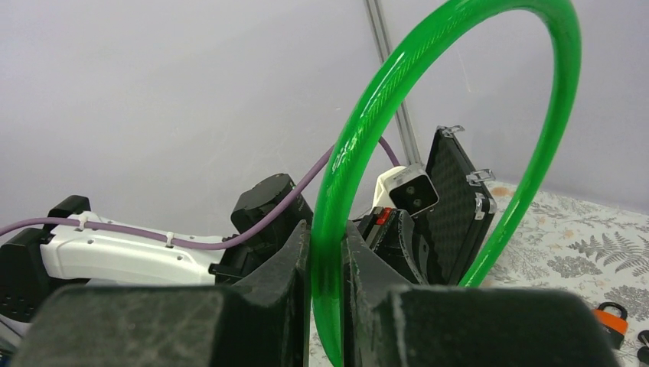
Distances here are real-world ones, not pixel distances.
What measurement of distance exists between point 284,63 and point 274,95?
7.6cm

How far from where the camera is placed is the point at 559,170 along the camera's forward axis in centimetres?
70.2

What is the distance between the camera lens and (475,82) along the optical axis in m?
0.746

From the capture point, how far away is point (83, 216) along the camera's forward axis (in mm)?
355

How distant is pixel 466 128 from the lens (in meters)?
0.839

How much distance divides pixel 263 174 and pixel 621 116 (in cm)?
71.1

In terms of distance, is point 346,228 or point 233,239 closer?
point 346,228

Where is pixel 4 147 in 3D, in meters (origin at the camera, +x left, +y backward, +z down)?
(0.539, -0.546, -0.067)

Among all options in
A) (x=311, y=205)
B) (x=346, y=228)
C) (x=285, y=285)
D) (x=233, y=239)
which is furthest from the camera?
(x=311, y=205)

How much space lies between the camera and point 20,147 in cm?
55.7

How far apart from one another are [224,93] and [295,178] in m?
0.270

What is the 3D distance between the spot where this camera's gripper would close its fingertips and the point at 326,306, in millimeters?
36

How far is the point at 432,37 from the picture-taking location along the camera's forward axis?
10.2 cm

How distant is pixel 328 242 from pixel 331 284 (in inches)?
0.68

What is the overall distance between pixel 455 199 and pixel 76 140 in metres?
0.685

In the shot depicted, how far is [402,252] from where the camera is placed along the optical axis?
0.875ft

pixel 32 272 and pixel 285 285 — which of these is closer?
pixel 285 285

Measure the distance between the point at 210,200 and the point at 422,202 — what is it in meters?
0.560

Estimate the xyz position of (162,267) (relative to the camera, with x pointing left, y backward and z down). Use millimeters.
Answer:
(170, -340, 83)

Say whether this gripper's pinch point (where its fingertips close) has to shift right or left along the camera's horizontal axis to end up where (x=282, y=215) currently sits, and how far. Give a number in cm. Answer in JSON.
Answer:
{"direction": "left", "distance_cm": 4.1}

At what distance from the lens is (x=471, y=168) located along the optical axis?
1.721ft

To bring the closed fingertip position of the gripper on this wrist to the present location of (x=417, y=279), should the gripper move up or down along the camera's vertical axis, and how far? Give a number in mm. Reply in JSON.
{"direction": "down", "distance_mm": 52}

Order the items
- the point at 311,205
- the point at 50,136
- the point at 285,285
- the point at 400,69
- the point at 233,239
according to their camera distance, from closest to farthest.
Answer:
the point at 285,285, the point at 400,69, the point at 233,239, the point at 50,136, the point at 311,205

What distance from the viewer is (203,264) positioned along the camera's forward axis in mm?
343

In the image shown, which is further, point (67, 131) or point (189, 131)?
point (189, 131)

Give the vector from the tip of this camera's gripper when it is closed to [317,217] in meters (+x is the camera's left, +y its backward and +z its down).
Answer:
(0.003, 0.030, -0.007)

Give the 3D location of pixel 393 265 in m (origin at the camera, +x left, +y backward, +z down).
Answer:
(-0.053, -0.267, 0.063)
